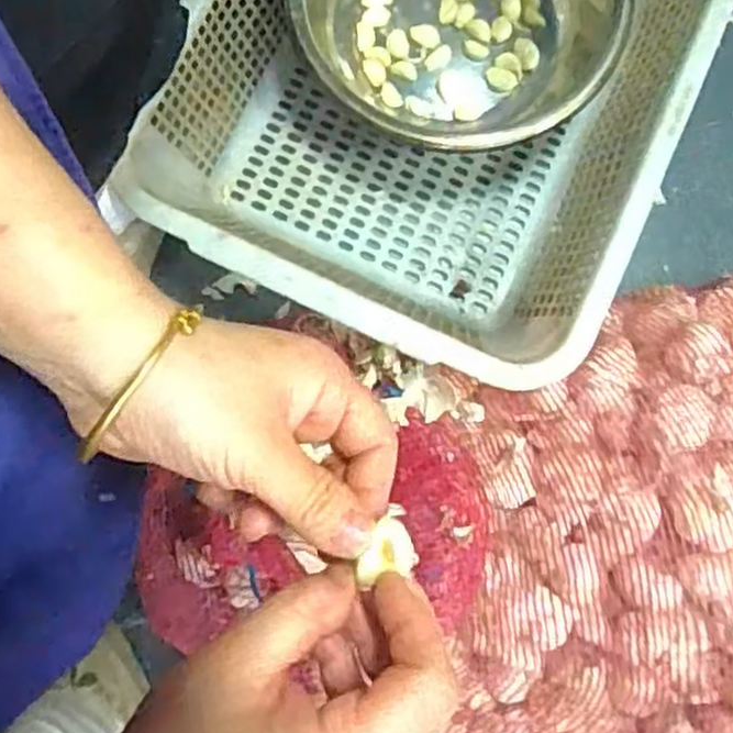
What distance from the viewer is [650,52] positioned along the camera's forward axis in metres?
0.672

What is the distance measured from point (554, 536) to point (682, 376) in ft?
0.486

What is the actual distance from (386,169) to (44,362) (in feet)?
1.568

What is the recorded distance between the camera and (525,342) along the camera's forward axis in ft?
2.001

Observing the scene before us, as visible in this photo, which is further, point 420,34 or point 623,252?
point 420,34

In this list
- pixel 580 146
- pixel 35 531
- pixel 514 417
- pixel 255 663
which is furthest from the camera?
pixel 580 146

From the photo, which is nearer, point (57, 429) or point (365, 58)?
point (57, 429)

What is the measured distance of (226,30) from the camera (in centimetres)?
63.0

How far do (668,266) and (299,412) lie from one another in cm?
48.9

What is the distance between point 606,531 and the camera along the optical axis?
2.023ft

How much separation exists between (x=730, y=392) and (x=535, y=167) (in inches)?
9.84

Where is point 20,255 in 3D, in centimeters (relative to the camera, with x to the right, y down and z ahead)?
(-11.4, -3.7, 26.6)

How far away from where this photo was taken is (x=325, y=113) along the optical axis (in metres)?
0.713

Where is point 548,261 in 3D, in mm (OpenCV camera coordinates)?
(151, -89, 670)

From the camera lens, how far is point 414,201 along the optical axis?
2.335 feet

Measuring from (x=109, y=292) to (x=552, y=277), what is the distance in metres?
0.439

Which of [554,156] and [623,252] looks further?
[554,156]

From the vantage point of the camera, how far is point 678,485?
0.580 metres

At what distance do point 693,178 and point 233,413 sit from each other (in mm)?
570

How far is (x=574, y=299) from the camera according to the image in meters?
0.592

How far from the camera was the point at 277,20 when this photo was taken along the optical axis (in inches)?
26.67

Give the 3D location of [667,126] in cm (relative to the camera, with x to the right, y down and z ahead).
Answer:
(21.7, -17.3, 57.2)

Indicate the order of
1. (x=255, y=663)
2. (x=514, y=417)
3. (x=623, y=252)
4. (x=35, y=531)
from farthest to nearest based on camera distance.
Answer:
(x=514, y=417)
(x=623, y=252)
(x=35, y=531)
(x=255, y=663)
